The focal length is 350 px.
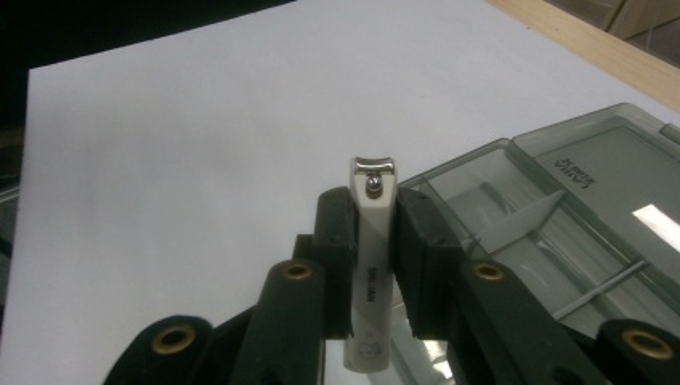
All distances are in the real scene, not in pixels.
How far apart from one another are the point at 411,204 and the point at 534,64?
0.327 meters

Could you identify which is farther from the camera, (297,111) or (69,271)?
(297,111)

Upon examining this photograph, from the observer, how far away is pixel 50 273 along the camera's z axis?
0.742 ft

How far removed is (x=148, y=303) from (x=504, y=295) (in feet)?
0.703

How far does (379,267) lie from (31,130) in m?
0.376

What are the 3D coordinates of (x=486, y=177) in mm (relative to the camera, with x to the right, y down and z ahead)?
(102, -10, 240)

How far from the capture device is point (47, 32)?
0.442 meters

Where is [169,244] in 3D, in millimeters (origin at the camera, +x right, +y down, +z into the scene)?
(-115, 35, 235)

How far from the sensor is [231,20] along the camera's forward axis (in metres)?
0.418

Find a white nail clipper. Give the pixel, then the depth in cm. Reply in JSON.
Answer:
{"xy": [369, 271], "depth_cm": 8.6}

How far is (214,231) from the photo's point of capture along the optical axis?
239 millimetres

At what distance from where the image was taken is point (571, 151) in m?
0.246

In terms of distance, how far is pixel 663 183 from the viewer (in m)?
0.237

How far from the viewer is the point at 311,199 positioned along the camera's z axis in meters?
0.249

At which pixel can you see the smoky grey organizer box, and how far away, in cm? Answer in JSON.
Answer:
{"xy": [554, 217], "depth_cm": 20.7}

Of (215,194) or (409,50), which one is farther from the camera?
(409,50)

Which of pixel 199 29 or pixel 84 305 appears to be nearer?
pixel 84 305

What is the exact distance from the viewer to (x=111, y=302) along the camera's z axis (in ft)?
0.696

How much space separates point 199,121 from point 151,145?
0.147 ft
